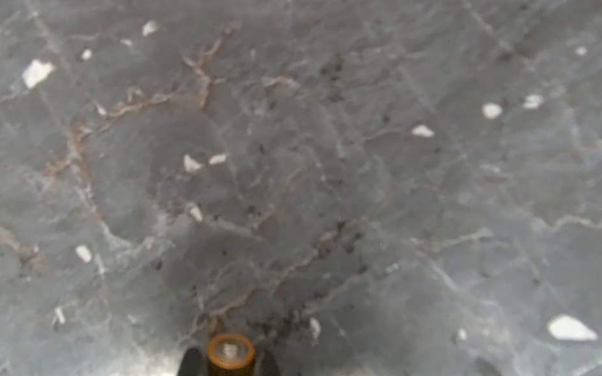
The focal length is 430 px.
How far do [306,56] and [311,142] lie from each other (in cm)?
1.7

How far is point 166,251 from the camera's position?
0.095m

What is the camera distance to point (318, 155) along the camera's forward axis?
91 mm

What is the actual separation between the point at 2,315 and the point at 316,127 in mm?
84

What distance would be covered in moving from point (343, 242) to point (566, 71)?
53 millimetres

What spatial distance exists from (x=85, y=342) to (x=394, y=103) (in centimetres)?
8.6

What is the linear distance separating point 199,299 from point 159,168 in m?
0.029

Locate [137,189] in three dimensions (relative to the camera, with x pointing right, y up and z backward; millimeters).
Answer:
(-36, 0, -91)

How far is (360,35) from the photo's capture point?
8.6cm

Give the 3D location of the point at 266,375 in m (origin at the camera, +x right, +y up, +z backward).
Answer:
(-0.008, -0.033, -0.088)

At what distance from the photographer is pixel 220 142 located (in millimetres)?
89

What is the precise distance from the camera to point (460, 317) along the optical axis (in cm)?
10.3

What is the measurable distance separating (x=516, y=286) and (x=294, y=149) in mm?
54

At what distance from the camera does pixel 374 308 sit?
101 mm

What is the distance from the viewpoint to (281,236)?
9.6 centimetres

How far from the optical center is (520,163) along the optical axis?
95 millimetres

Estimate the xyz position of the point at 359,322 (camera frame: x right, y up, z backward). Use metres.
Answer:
(0.011, -0.027, -0.102)

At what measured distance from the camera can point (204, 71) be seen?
0.085 meters
